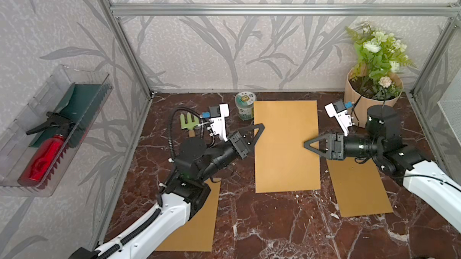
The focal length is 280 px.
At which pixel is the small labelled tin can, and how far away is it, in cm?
(245, 100), 108.6 cm
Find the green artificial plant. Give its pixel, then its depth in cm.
(380, 58), 92.6 cm
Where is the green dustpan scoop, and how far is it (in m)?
(79, 102), 0.767 m
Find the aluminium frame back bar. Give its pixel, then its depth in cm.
(290, 8), 97.0 cm
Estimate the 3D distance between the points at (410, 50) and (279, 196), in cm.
77.0
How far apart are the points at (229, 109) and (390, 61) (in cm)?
57.9
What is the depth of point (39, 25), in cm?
69.2
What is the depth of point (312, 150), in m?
0.71
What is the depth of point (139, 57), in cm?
112.2
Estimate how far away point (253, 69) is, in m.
1.18
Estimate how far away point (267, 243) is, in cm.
83.3
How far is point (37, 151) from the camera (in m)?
0.61
